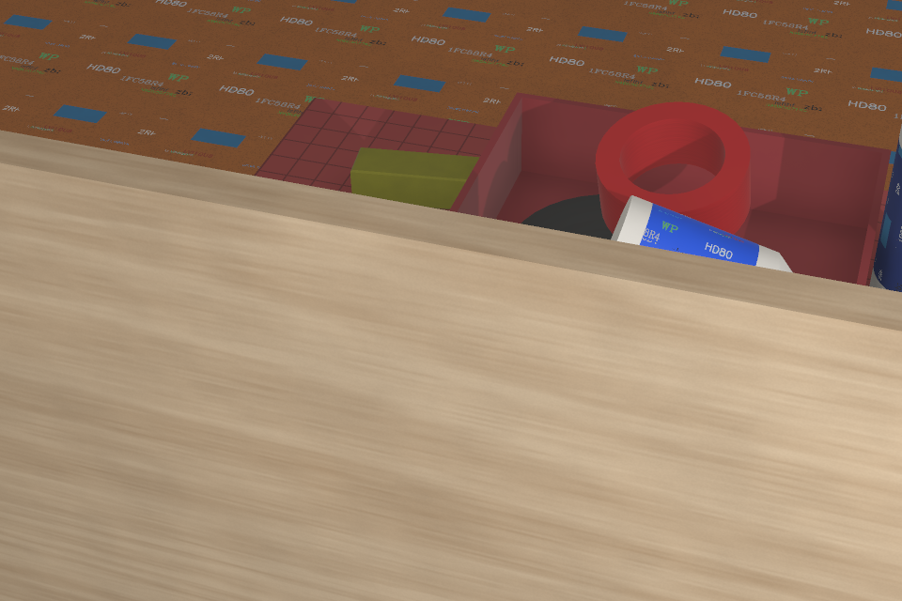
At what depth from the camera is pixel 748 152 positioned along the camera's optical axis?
106.2 centimetres

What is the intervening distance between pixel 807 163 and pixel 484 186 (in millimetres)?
255

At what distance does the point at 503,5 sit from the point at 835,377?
3.060 metres

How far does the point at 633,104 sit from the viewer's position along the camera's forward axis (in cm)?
310.4

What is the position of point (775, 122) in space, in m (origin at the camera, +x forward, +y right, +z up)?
(3.038, 0.668, 0.366)

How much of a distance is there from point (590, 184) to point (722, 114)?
171mm

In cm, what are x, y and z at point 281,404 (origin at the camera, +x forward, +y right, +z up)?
(58.3, -6.7, -4.1)

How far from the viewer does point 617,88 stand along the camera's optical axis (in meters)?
3.155

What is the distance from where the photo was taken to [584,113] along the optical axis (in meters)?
1.197

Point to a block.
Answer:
(411, 176)

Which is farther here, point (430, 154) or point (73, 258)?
point (430, 154)

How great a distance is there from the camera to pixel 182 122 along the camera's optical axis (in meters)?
3.088

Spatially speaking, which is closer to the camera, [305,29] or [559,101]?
[559,101]

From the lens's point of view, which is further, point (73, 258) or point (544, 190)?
point (544, 190)

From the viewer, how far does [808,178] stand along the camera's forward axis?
116.7 cm

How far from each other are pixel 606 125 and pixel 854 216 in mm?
210

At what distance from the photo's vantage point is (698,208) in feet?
3.401

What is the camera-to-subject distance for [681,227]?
1.000 metres
